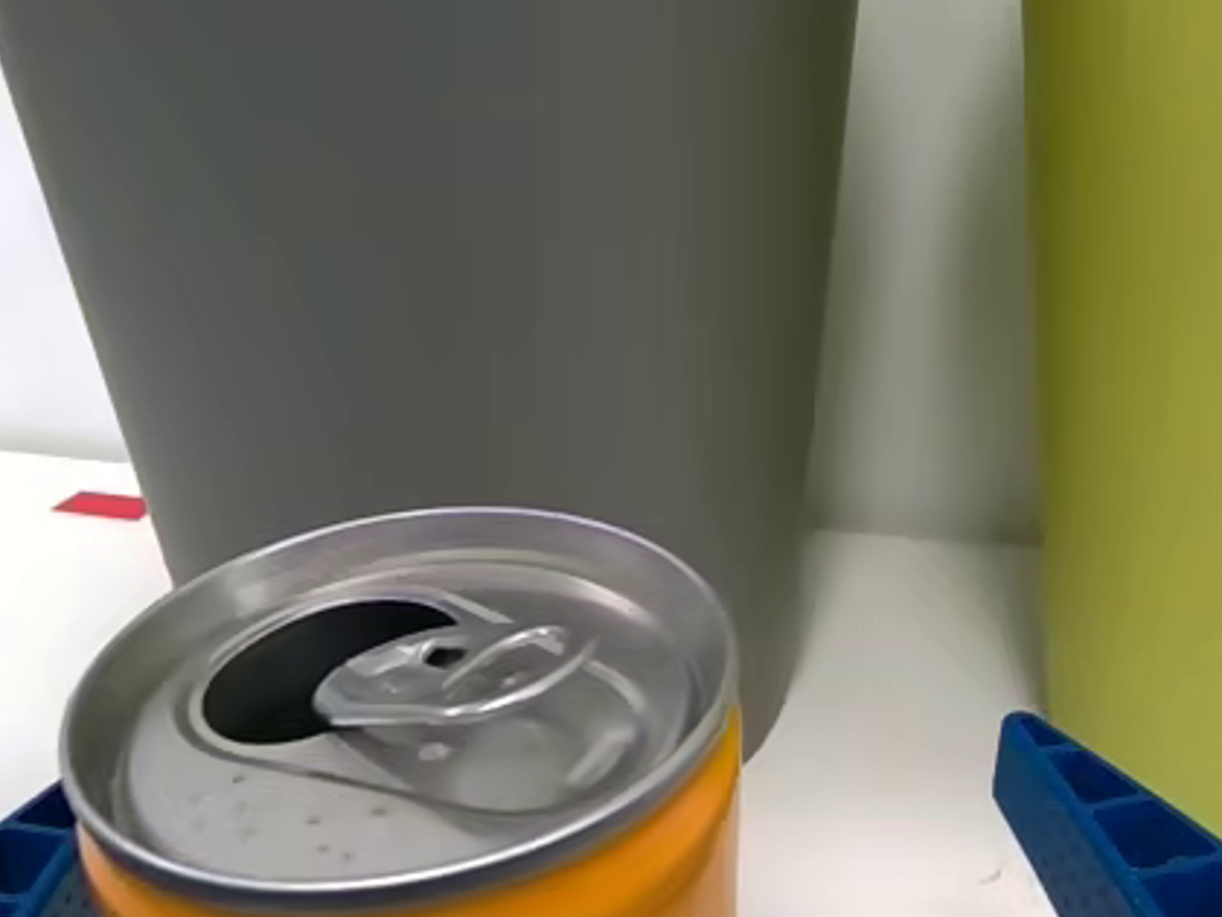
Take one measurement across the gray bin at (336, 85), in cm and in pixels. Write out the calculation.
Real span: about 16.6 cm
Opposite edges: (20, 119), (833, 208)
Apparent span = sqrt((833 - 20)^2 + (208 - 119)^2) = 818 px
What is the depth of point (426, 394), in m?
0.212
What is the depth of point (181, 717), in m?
0.088
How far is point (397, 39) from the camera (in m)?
0.181
